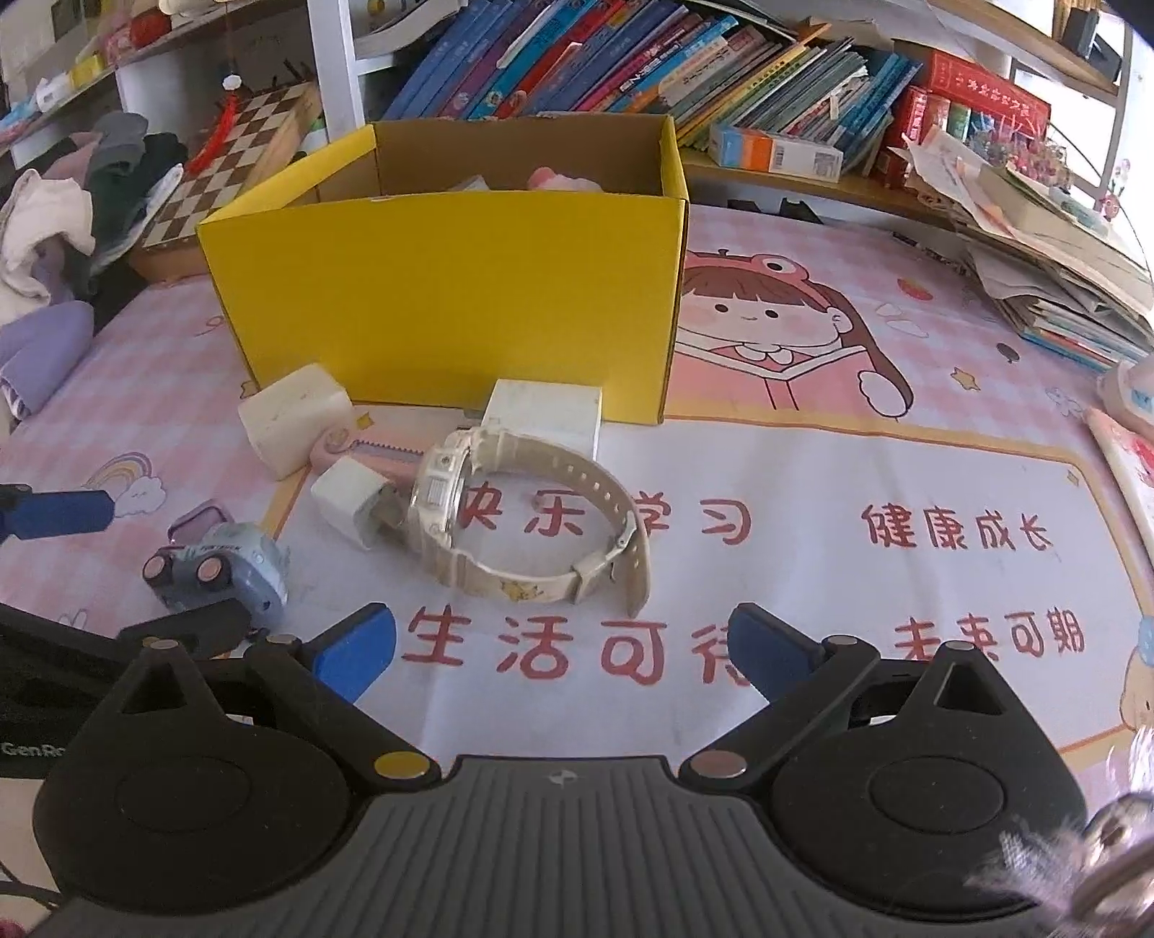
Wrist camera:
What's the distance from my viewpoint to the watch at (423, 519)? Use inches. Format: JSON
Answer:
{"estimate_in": 7.1}
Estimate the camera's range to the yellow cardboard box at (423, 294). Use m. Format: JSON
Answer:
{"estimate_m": 0.224}
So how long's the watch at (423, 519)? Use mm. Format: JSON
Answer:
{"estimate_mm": 107}
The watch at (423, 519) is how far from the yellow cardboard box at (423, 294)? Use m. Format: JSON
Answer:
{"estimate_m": 0.105}
